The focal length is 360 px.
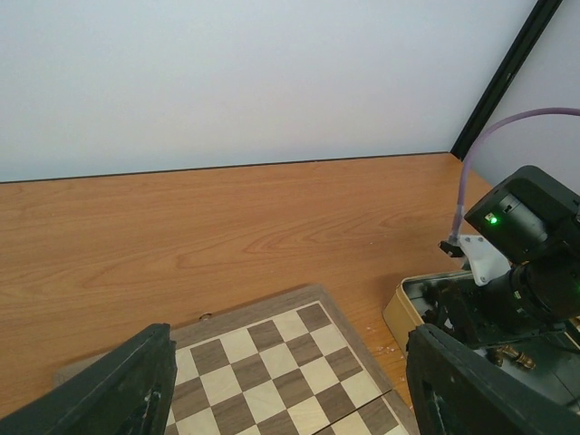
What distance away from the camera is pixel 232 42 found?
51.3 centimetres

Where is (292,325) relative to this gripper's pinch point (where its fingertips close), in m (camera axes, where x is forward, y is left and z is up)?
(0.292, -0.004, -0.082)

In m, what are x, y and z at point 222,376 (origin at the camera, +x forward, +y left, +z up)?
(0.331, 0.061, -0.148)

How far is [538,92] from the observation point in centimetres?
73.0

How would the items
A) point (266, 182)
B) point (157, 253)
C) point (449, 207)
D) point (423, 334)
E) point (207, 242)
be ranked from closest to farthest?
point (423, 334) → point (157, 253) → point (207, 242) → point (266, 182) → point (449, 207)

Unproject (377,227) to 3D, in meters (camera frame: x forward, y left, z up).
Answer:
(0.587, -0.149, -0.016)

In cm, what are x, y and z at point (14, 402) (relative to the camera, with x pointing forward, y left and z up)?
(30.4, 23.5, -15.9)

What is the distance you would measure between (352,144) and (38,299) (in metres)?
0.605

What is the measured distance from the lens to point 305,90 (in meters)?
0.617

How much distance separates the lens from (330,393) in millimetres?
338

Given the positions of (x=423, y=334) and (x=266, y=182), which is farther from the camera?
(x=266, y=182)

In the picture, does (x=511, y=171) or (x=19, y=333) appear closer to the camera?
(x=19, y=333)

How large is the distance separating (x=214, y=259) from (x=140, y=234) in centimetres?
10.7

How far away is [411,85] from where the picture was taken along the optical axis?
706mm

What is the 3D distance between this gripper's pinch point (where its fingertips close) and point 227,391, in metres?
0.264

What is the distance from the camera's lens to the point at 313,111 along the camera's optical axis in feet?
2.145

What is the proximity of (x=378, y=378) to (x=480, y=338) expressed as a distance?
4.25 inches

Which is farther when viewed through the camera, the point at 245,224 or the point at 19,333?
the point at 245,224

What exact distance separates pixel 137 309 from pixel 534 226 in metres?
0.396

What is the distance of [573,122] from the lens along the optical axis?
0.682m

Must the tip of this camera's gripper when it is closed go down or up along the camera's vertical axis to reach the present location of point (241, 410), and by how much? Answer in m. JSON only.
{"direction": "down", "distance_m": 0.135}

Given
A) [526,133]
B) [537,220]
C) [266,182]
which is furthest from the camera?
[526,133]

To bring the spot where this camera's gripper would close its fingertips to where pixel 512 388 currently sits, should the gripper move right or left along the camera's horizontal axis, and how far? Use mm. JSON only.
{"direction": "right", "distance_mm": 37}

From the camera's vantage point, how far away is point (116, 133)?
1.760 feet

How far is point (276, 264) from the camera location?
483 millimetres

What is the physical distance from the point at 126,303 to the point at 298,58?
442 mm

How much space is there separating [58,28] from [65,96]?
0.086m
